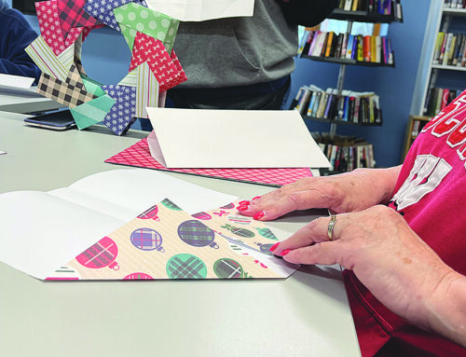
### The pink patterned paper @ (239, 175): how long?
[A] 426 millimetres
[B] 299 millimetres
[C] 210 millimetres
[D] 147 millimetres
[B]

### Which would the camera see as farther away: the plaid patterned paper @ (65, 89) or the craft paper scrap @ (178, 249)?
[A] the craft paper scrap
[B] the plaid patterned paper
[B]

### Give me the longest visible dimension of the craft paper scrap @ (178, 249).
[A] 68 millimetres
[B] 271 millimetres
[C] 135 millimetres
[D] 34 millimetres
[B]

